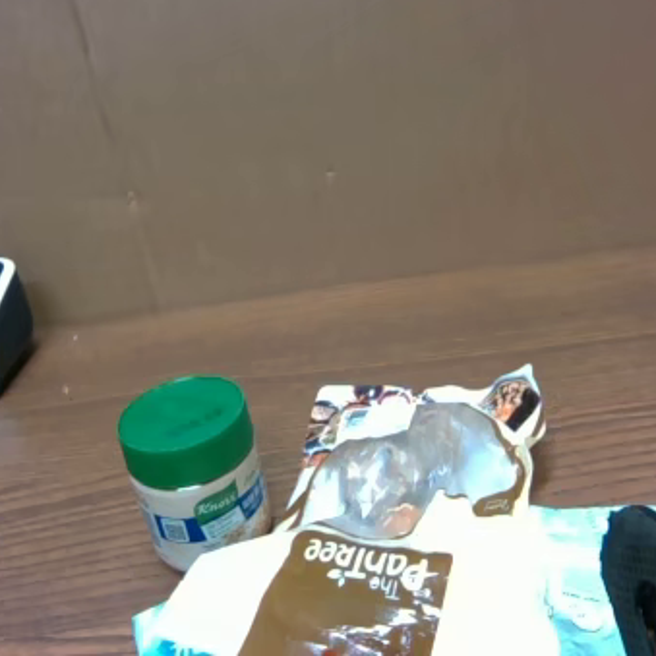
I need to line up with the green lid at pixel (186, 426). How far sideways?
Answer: left: 6.0 cm
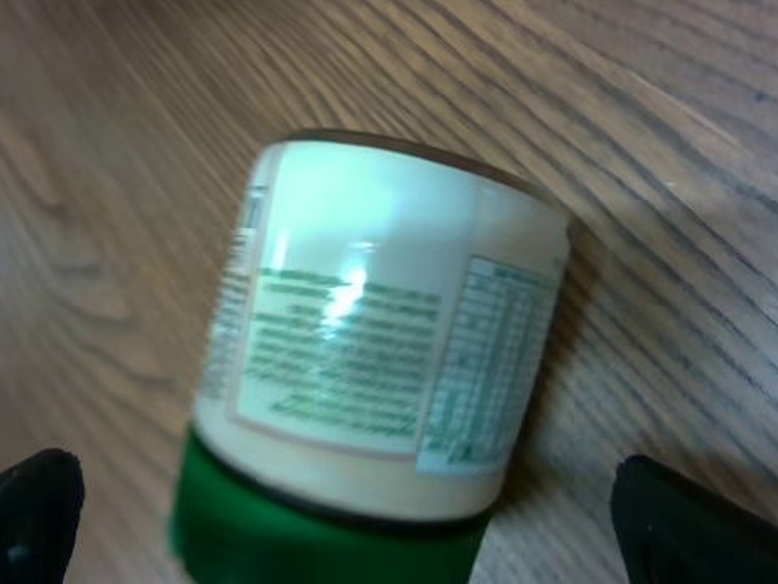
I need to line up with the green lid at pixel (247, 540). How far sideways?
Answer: left: 1.8 cm
